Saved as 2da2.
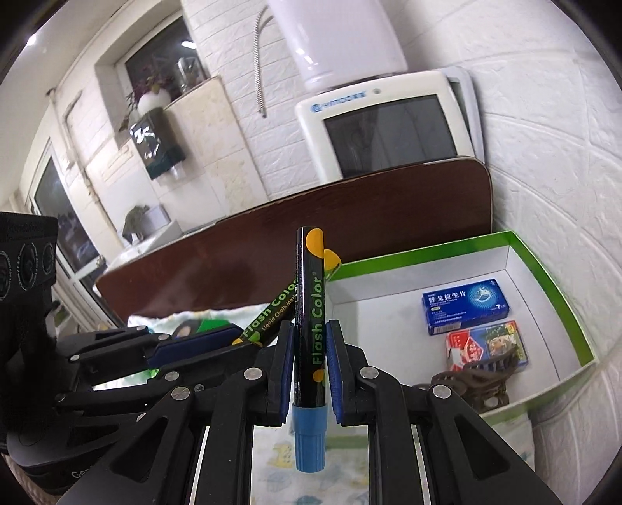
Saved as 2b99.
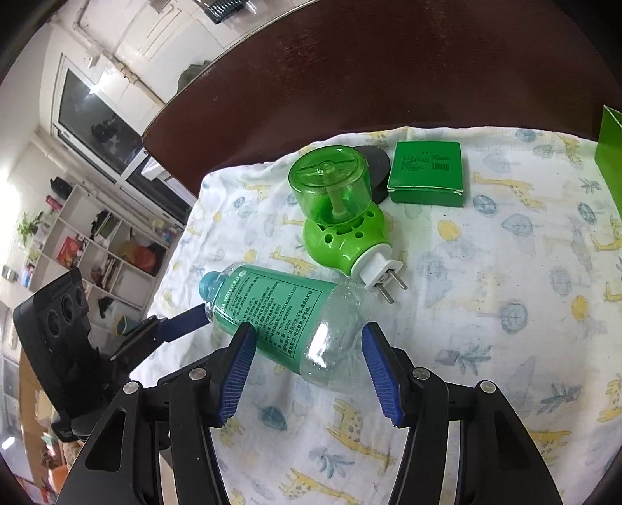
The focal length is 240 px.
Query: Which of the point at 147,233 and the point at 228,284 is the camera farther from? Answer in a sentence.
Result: When the point at 147,233 and the point at 228,284 are compared by camera distance, the farther is the point at 147,233.
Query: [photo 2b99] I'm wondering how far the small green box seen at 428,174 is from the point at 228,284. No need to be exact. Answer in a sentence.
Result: The actual distance between the point at 228,284 and the small green box seen at 428,174 is close to 16cm.
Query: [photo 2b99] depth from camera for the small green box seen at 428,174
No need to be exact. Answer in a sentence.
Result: In camera coordinates, the small green box seen at 428,174 has a depth of 16cm.
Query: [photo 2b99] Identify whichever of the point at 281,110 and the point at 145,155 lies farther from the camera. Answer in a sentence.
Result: As for the point at 281,110 and the point at 145,155, the farther away is the point at 145,155.
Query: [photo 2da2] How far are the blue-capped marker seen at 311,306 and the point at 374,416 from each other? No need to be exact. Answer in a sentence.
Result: Taking depth into account, the blue-capped marker seen at 311,306 and the point at 374,416 are 6cm apart.
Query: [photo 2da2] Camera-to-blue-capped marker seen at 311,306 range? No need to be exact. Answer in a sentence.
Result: The blue-capped marker seen at 311,306 has a depth from the camera of 12cm.
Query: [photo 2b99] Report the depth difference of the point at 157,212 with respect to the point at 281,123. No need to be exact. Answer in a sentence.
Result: Behind the point at 281,123, at a greater camera distance, sits the point at 157,212, by 160cm.
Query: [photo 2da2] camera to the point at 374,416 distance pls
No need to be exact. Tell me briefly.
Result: From the lens, the point at 374,416 is about 6cm away.
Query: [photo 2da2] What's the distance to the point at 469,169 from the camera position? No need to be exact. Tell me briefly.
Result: Measured from the camera, the point at 469,169 is 21cm away.
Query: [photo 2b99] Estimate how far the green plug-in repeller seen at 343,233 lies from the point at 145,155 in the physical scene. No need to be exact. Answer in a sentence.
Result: In the real scene, the point at 145,155 and the green plug-in repeller seen at 343,233 are separated by 148cm, point to point.
